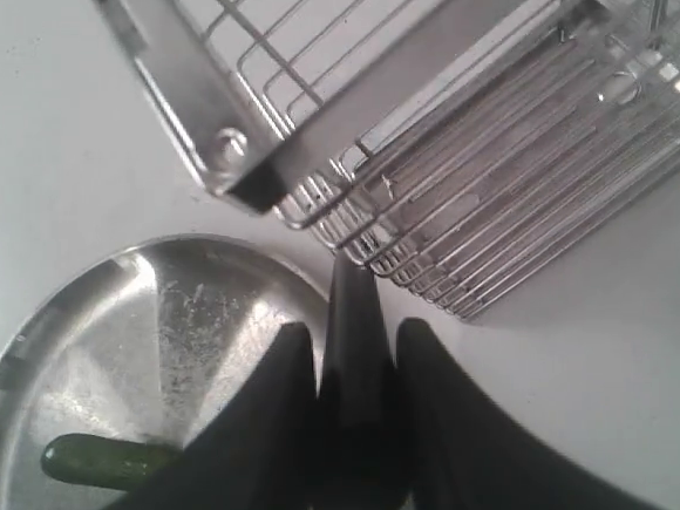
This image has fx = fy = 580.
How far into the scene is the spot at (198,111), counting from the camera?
around 10.2 centimetres
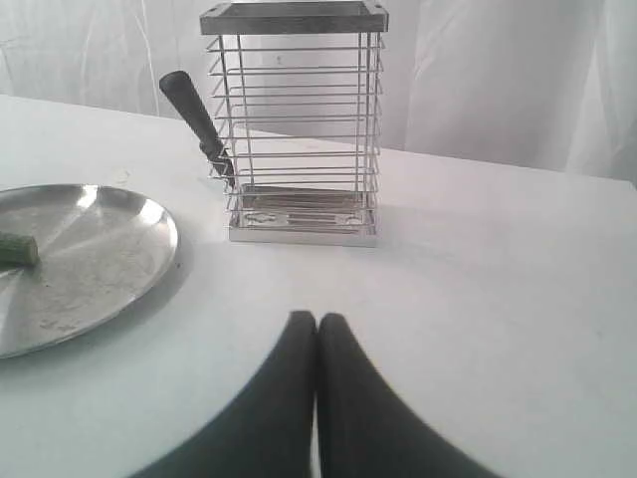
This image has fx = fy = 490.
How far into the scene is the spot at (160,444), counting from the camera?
around 27.6 centimetres
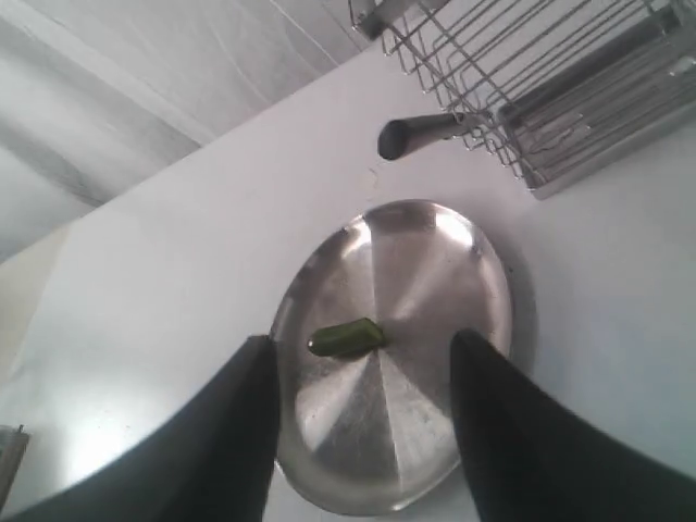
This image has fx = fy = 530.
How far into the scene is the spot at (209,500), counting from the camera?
around 6.9 centimetres
